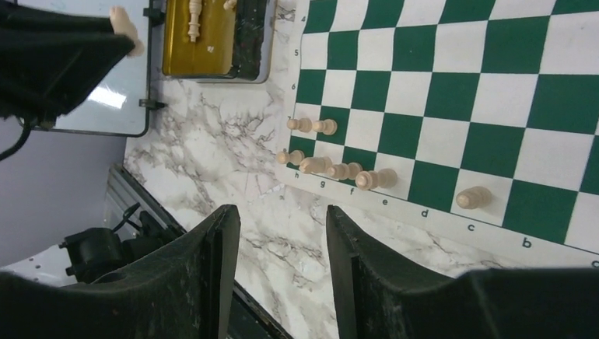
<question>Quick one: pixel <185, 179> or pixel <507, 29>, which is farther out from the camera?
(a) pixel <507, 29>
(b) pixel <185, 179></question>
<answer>(b)</answer>
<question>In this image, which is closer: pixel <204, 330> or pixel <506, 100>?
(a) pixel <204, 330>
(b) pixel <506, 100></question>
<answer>(a)</answer>
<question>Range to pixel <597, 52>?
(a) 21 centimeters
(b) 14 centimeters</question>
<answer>(a)</answer>
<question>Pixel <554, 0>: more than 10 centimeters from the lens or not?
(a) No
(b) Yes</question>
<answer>(b)</answer>
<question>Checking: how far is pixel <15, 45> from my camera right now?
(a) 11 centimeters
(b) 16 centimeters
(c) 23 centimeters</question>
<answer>(c)</answer>
